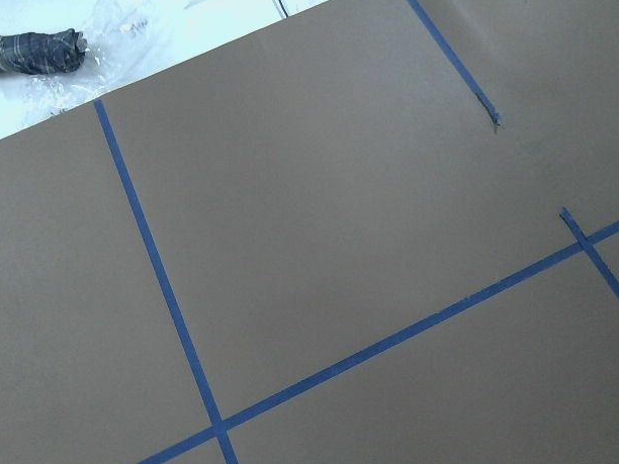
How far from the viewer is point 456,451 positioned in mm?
421

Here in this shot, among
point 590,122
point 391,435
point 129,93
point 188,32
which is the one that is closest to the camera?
point 391,435

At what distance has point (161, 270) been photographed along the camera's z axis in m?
0.489

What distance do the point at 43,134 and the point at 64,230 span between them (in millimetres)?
128

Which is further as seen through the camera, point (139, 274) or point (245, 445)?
point (139, 274)

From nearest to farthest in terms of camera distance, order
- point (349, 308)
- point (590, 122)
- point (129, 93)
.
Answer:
point (349, 308), point (590, 122), point (129, 93)

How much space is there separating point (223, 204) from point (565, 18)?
464 mm

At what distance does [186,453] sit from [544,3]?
0.642m

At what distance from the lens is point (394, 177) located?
0.509 m

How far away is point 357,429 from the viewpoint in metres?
0.432

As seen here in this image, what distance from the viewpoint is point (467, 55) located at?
55.4 cm

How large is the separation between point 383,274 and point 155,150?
0.956 feet

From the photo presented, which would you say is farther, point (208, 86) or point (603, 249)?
point (208, 86)

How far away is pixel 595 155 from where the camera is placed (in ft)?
1.658

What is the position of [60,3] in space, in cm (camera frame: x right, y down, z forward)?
(-39.8, -36.5, 74.4)

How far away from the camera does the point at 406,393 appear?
0.439m

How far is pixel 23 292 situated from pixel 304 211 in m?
0.307

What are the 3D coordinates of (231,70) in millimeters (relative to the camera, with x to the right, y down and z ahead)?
(-94, -194, 564)

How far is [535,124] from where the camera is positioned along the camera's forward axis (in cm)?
52.0

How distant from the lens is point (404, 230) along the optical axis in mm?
489

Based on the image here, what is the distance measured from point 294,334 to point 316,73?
0.999ft

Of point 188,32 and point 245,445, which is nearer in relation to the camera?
point 245,445

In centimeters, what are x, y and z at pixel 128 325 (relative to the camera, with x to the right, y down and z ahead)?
(-18.2, 9.4, 47.3)
